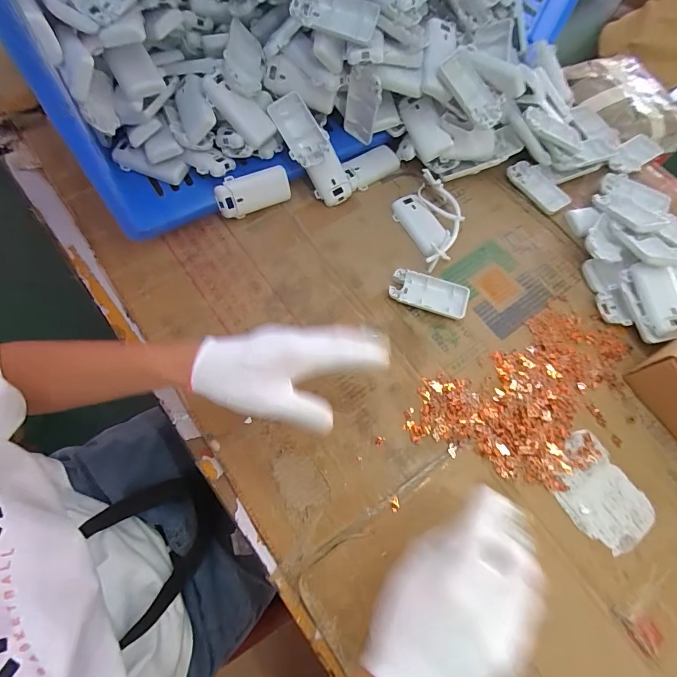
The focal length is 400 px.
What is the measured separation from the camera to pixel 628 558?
39.6 centimetres

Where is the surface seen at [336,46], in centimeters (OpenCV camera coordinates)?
(-0.2, -33.7, 45.8)

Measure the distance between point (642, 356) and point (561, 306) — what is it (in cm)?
10.7

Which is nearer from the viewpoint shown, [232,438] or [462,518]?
[462,518]

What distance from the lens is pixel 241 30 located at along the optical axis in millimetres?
506

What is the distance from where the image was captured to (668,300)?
1.544ft

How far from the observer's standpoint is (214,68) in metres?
0.486

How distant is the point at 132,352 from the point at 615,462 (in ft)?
1.663

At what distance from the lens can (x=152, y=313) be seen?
481 mm

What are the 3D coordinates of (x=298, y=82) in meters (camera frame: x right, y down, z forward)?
(-0.050, -0.320, 0.496)

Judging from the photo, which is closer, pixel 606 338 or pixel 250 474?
pixel 250 474

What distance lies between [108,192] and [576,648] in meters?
0.634

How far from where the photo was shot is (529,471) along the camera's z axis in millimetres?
422

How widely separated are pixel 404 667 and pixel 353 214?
48.1 cm

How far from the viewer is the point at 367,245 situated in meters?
0.524

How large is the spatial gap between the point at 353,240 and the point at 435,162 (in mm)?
163

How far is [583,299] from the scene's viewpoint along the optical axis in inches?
19.98

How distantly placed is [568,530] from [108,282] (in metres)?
0.587

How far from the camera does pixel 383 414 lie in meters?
0.441

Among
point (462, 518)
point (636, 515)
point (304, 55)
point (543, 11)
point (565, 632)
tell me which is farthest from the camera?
point (543, 11)

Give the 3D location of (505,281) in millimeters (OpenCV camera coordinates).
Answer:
(216, -73, 511)

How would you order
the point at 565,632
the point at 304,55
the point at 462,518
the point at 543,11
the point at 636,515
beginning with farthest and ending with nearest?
the point at 543,11, the point at 304,55, the point at 636,515, the point at 565,632, the point at 462,518
